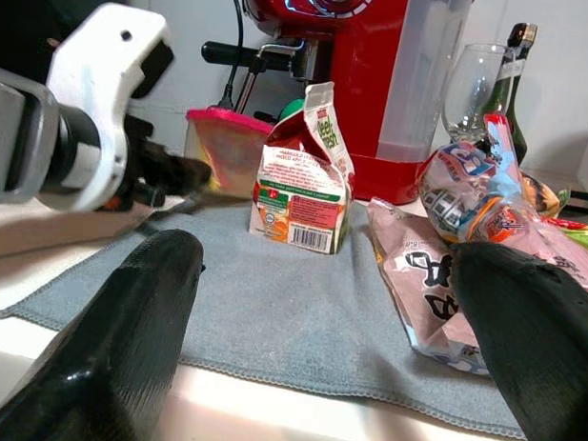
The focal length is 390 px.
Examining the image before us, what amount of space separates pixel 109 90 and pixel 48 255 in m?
0.097

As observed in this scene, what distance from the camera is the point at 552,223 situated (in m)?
0.196

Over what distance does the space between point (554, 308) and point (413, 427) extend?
9.6cm

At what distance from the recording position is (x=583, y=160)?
486 mm

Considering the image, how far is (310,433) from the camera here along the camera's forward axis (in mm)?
135

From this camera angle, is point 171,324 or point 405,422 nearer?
point 171,324

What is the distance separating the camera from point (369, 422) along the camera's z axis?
0.459ft

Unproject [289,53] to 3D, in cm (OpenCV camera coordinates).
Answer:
(-0.6, -21.5, 49.5)

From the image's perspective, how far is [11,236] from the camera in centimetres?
22.6

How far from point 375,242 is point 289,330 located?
0.359 feet

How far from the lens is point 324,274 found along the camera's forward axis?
23.3 cm

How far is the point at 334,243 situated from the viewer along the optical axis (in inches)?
10.63

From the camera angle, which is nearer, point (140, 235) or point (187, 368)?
point (187, 368)

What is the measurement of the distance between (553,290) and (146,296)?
0.236 ft

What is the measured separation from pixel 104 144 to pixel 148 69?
0.048 m

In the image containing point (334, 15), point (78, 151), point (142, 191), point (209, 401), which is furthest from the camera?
point (334, 15)

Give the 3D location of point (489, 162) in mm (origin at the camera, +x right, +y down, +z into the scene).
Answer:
(103, -31, 202)

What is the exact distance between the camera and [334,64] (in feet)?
1.411

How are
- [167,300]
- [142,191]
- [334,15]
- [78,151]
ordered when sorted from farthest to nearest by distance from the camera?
[334,15], [142,191], [78,151], [167,300]

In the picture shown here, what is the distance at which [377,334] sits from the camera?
0.180m

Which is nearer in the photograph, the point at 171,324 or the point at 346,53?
the point at 171,324

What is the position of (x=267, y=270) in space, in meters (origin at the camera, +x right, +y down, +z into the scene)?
(-0.016, 0.030, 0.232)

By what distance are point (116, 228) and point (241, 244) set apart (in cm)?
8.4
